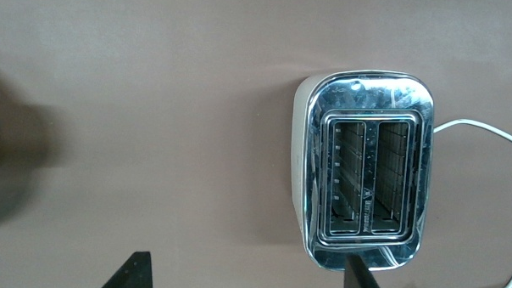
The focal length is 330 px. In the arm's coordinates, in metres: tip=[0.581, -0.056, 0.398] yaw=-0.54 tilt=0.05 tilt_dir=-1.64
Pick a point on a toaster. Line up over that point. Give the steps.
Toaster: at (369, 166)
Going straight down, the gripper lands at: (258, 138)
Gap right in the image ≈ 0.132 m
Gap up in the image ≈ -0.006 m
Image right, in the arm's axes = (cos(yaw), sin(yaw)) = (cos(-0.54), sin(-0.54)) = (0.858, -0.514)
Image up, in the arm's axes = (-sin(yaw), cos(yaw)) = (0.514, 0.858)
Move = gap right × image right + gap up × image up = 0.132 × (0.858, -0.514) + (-0.006) × (0.514, 0.858) = (0.110, -0.073) m
Goal = tip + move = (0.581, -0.056) + (0.110, -0.073) = (0.691, -0.129) m
Distance to move = √(0.110² + (-0.073)²) = 0.132 m
Lined up to begin with (within 0.02 m)? 0.132 ≥ 0.02, so no
